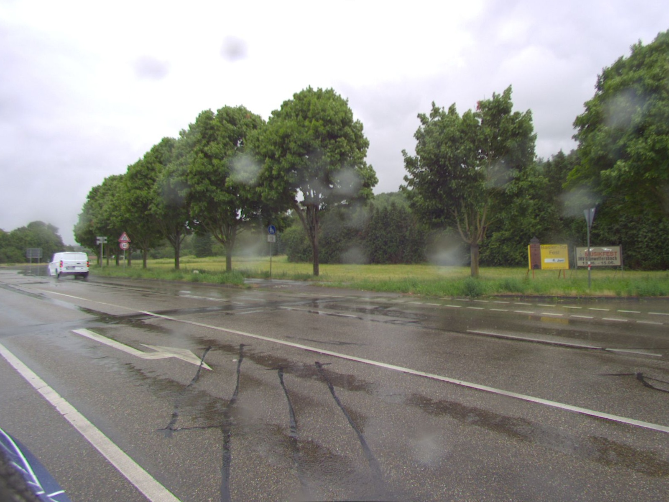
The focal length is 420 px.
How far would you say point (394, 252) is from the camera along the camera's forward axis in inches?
2241

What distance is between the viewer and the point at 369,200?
2452cm

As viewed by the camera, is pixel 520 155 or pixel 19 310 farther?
pixel 520 155

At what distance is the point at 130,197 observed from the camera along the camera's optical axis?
35907 millimetres

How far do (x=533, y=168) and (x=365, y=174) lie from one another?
27.6 feet

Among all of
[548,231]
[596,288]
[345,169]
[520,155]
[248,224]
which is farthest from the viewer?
[548,231]

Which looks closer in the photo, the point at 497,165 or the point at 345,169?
the point at 497,165

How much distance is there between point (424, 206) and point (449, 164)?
2484 mm

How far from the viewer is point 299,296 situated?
55.0 feet

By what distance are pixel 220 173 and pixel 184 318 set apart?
64.7 feet

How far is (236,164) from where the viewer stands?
28.6 meters

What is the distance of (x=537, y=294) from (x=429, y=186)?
7937 millimetres

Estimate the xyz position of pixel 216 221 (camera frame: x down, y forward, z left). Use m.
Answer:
(-2.20, 32.35, 9.02)

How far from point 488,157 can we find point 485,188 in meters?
1.61

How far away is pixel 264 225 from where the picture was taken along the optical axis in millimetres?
30849

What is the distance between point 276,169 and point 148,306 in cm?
1086

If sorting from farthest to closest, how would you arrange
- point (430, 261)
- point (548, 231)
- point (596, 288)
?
point (430, 261) > point (548, 231) > point (596, 288)

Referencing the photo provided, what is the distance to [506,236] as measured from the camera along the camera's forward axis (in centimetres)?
4233

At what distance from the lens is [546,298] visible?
14.2 meters

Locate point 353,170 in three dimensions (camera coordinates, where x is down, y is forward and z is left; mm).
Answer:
(-4217, 22420, -1026)

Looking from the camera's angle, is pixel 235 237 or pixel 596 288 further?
pixel 235 237

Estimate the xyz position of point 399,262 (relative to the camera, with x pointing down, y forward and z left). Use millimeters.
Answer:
(1548, 56710, -8958)

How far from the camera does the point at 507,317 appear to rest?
48.5ft
